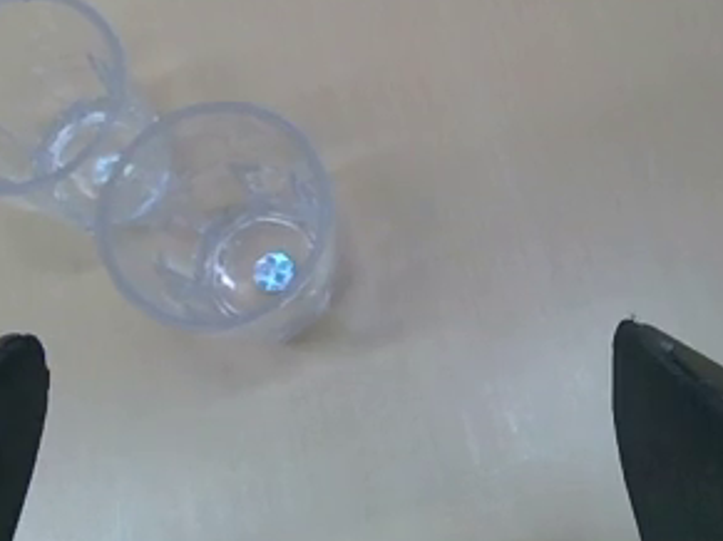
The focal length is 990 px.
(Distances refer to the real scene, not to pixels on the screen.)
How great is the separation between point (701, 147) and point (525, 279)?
7.4cm

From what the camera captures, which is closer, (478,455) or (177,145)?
(478,455)

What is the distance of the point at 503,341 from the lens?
1.032 ft

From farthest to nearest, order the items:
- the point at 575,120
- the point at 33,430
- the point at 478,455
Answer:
1. the point at 575,120
2. the point at 478,455
3. the point at 33,430

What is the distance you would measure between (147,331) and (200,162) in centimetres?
6.0

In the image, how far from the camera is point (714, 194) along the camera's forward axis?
1.045ft

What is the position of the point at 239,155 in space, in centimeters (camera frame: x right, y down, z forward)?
(-4.1, -3.9, 33.1)

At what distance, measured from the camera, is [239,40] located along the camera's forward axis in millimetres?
353

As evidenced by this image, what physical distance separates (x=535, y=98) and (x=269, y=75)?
94 mm

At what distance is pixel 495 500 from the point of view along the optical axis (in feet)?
0.994

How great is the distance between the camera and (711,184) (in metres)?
0.319

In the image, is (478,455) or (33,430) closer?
(33,430)

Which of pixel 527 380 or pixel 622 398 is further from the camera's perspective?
pixel 527 380

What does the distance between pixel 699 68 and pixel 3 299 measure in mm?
251

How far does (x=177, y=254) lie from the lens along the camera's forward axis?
335 millimetres

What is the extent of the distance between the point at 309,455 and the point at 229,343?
0.045 metres

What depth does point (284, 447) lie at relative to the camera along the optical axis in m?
0.315

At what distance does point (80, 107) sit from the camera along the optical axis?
0.350 m

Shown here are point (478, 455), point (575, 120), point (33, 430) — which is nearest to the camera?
point (33, 430)

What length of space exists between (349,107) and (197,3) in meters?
0.073

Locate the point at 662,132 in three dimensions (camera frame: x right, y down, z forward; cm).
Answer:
(10.0, -4.6, 32.6)

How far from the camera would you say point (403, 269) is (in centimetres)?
32.4

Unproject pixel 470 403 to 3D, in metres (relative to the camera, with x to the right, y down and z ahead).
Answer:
(0.034, 0.041, 0.311)
